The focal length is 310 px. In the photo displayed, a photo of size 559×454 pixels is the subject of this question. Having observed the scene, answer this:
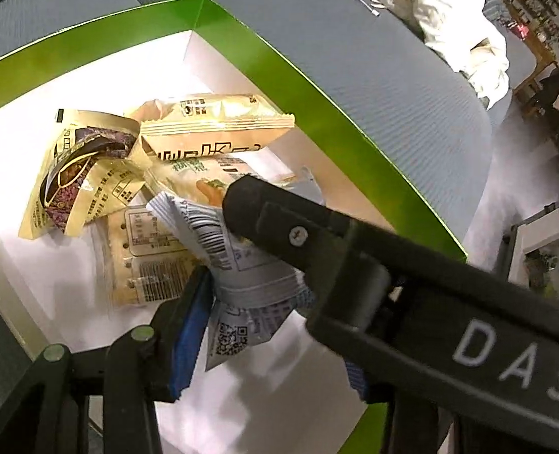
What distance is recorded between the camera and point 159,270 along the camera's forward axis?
0.488 ft

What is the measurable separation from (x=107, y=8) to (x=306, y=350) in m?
0.382

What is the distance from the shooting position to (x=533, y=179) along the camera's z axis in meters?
1.805

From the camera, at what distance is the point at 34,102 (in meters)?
0.134

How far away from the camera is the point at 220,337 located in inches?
4.14

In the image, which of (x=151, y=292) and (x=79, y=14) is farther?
(x=79, y=14)

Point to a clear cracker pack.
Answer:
(151, 260)

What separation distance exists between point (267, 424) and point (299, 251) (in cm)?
14.0

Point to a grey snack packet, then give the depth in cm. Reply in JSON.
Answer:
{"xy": [241, 281], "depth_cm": 10.0}

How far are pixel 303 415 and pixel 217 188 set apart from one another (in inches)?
5.82

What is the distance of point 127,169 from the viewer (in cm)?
14.8

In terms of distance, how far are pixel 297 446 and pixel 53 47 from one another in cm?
27.7

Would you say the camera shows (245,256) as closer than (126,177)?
Yes

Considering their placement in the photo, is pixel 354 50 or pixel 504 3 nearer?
pixel 354 50

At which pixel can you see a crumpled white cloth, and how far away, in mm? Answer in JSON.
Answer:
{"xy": [449, 3], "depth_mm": 501}

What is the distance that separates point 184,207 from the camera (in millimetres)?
106

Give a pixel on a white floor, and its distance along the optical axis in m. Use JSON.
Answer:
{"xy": [518, 163], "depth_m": 1.740}

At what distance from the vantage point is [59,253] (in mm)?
143

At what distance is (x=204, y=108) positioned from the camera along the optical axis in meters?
0.148

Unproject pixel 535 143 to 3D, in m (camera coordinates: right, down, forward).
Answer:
(2.715, -0.795, 2.348)

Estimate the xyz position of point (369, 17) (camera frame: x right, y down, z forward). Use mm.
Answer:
(181, -405, 489)
